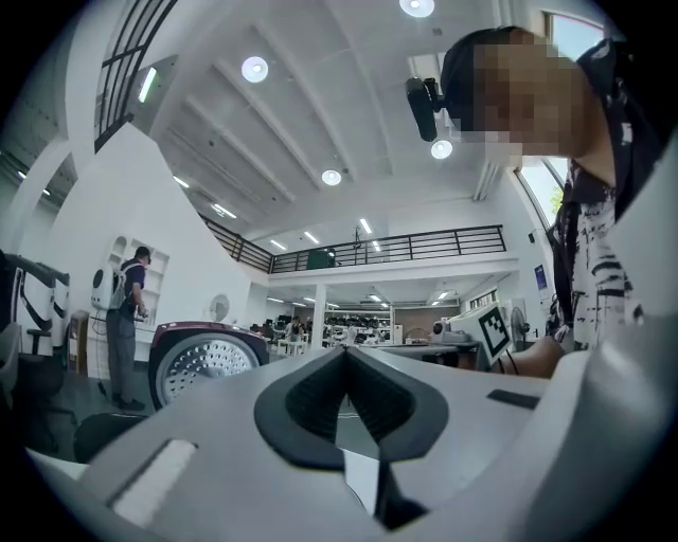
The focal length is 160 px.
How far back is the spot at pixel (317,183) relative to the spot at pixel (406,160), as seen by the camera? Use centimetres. Around 150 cm deeper.
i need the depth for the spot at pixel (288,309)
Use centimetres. 802 cm.
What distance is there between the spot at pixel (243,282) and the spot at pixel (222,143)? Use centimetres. ~487 cm
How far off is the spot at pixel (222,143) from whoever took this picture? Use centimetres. Approximately 382 cm.
